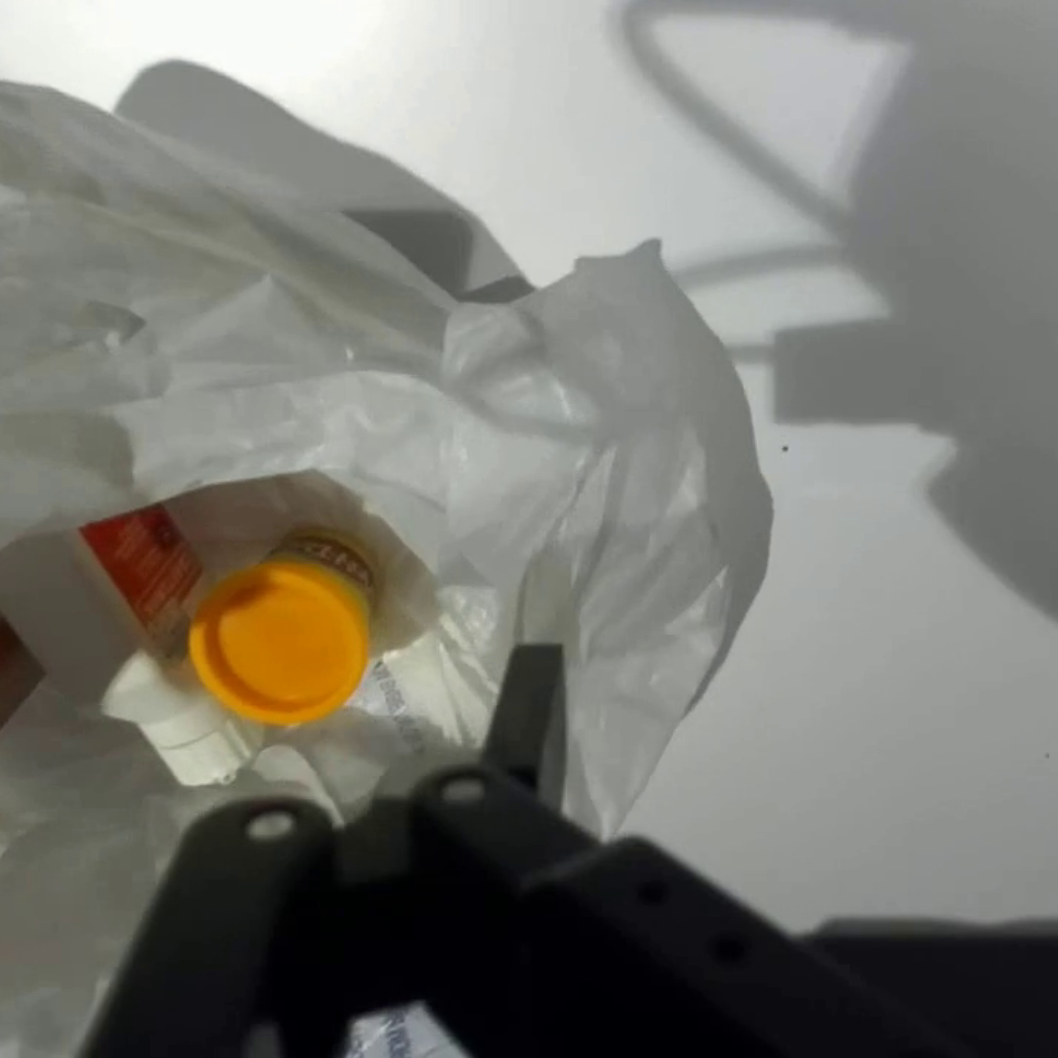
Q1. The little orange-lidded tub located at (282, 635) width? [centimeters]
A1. 5.9 cm

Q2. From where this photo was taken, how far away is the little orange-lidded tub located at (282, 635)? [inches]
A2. 12.5 in

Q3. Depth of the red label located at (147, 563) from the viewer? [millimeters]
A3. 324 mm

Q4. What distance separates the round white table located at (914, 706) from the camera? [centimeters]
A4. 42.0 cm

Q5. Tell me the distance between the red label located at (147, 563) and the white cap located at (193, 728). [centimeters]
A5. 5.4 cm

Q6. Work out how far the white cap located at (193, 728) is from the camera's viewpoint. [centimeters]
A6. 33.6 cm

